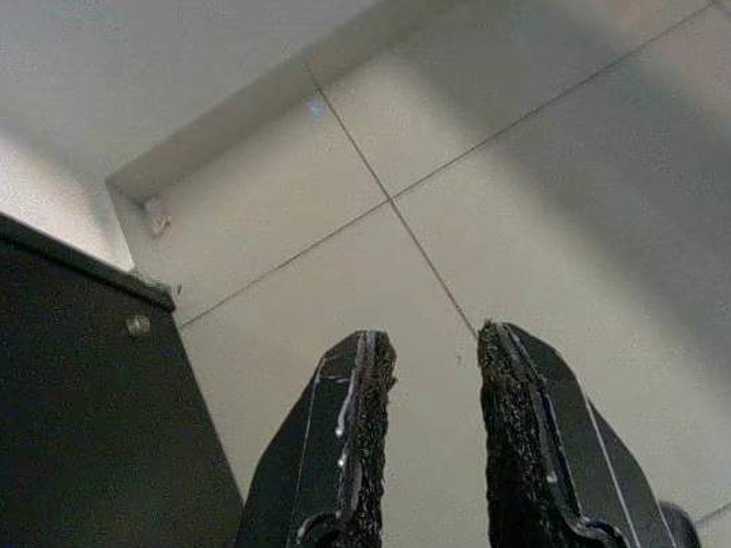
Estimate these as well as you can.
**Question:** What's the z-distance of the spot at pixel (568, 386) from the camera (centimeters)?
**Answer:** Maybe 8.1 centimeters.

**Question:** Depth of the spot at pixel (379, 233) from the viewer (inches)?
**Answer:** Close to 33.8 inches.

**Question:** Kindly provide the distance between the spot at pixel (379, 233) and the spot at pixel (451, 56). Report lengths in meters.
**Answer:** Estimated: 0.328 meters.

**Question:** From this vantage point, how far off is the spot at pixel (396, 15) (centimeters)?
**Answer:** 91.4 centimeters or so.

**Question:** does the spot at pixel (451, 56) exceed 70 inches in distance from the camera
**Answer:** No

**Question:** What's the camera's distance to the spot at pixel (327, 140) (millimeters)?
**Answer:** The depth is 934 millimeters.

